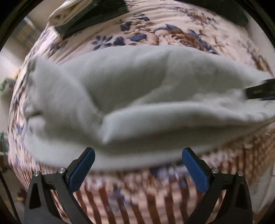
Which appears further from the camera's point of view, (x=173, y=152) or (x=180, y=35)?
(x=180, y=35)

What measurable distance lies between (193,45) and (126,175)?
33.3 centimetres

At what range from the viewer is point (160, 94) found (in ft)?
0.54

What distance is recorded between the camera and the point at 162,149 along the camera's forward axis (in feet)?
0.52

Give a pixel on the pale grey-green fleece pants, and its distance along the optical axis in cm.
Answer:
(137, 96), 16.7 cm

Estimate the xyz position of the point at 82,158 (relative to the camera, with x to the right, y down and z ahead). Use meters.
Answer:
(-0.052, 0.039, 0.082)

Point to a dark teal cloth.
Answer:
(228, 12)

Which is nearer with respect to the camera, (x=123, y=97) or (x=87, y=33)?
(x=123, y=97)

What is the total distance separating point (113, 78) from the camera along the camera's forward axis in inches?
6.16

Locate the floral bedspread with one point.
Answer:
(154, 31)

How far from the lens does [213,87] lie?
0.16 meters

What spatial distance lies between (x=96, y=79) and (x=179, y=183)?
0.23 meters

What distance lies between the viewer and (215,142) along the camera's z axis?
0.15 metres

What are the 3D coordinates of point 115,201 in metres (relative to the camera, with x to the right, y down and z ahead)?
(-0.044, 0.164, 0.150)

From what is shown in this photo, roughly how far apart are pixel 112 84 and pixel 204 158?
20.5 cm

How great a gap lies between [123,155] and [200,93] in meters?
0.17

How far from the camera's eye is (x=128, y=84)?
161 mm

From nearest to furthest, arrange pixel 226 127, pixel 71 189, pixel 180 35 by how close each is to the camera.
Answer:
pixel 71 189 < pixel 226 127 < pixel 180 35

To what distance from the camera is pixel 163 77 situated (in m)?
0.16

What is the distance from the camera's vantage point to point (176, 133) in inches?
6.31
